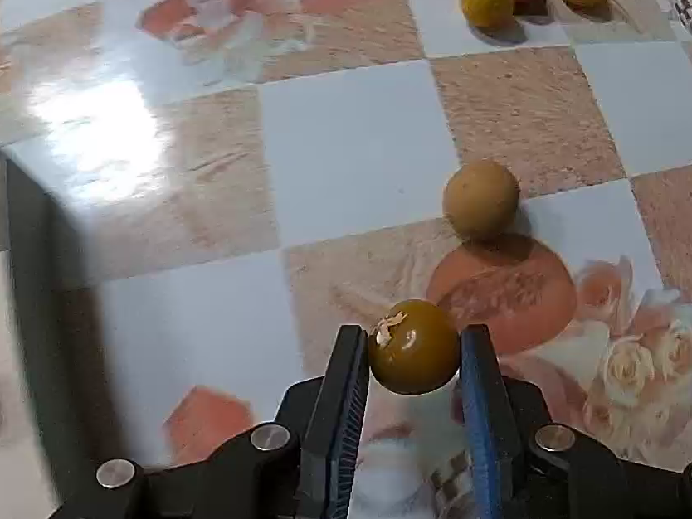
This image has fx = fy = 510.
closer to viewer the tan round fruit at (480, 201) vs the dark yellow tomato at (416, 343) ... the dark yellow tomato
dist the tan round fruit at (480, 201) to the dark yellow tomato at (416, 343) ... 0.057 m
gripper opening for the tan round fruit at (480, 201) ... 0.023 m
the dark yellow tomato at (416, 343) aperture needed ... 0.021 m
